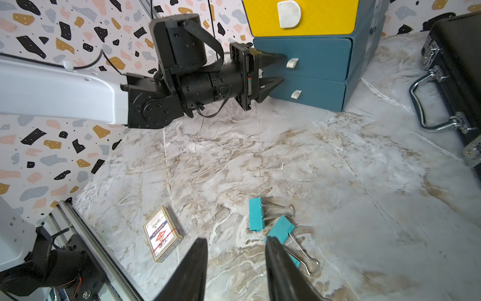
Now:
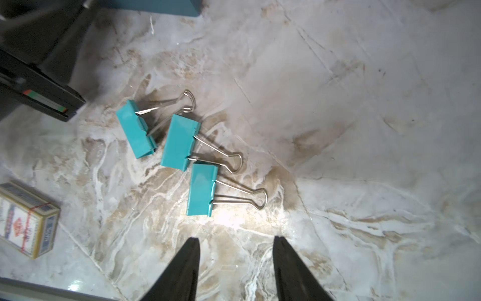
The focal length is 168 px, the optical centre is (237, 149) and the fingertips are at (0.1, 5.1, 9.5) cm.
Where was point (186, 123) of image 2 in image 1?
[287, 223]
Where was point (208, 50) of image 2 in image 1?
[311, 189]
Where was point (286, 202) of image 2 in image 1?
out of view
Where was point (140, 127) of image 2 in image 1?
[261, 213]
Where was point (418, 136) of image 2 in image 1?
out of view
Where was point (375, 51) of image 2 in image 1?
[435, 237]
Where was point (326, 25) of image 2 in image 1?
[394, 206]
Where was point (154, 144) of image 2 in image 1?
[263, 226]
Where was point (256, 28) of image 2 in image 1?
[344, 189]
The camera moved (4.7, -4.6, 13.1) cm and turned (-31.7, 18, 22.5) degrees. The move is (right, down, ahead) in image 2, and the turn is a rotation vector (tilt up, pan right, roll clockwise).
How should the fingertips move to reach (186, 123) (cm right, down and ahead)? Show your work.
In image 1: (287, 223)
Lens distortion: small
Corrected for the turn = (287, 223) rotated by (31.7, -18, -22.5) degrees = (236, 114)
Disparity in x = 236 − 186 = 50 px
Pixels from centre = 236 − 237 = -1 px
Depth = (focal length × move right − pixels from centre × move ahead) ÷ disparity = (168 × 4.7 − (-1) × 13.1) ÷ 50 = (789.6 − (-13.1)) ÷ 50 = 802.7 ÷ 50 = 16.1 cm
Right of the camera = (x − centre x) × depth ÷ focal length = (186 − 237) × 16.1 ÷ 168 = -4.9 cm
Down from the camera = (y − centre y) × depth ÷ focal length = (123 − 149) × 16.1 ÷ 168 = -2.5 cm
From the fingertips = (right, down, depth) − fingertips = (-4.9, -2.5, 16.1) − (0.1, 5.1, 9.5) = (-5.0, -7.6, 6.6) cm
Would closing now pinch that exact spot? no
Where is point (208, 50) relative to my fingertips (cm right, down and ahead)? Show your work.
In image 1: (311, 189)
Lens distortion: small
Corrected for the turn = (311, 189) rotated by (31.7, -18, -22.5) degrees = (247, 75)
Disparity in x = 247 − 208 = 39 px
Pixels from centre = 247 − 237 = 10 px
Depth = (focal length × move right − pixels from centre × move ahead) ÷ disparity = (168 × 4.7 − 10 × 13.1) ÷ 39 = (789.6 − 131) ÷ 39 = 658.6 ÷ 39 = 16.9 cm
Right of the camera ≈ -2.9 cm
Down from the camera ≈ -9.2 cm
From the fingertips = (right, down, depth) − fingertips = (-2.9, -9.2, 16.9) − (0.1, 5.1, 9.5) = (-3.0, -14.3, 7.4) cm
Would closing now pinch that exact spot? no
